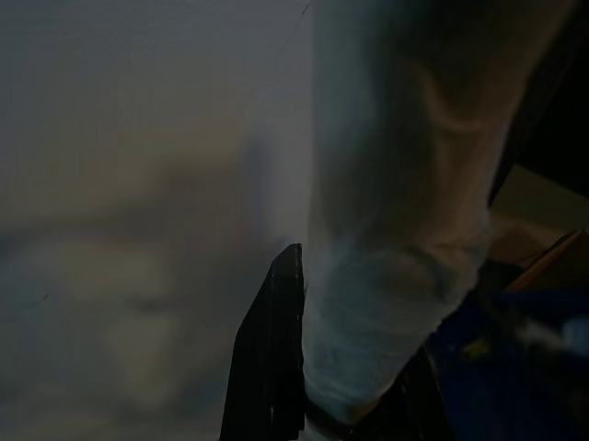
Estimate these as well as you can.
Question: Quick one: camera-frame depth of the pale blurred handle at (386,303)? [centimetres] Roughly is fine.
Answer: Estimated at 5 cm.

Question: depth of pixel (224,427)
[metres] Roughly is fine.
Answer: Somewhere near 0.06 m.

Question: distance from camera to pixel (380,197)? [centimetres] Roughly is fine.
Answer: 5 cm, roughly.

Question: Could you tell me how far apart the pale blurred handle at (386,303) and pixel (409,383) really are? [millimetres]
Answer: It's about 21 mm.

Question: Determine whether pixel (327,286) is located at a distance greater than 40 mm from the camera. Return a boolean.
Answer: True

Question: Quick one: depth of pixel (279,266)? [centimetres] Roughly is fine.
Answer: Depth: 9 cm.

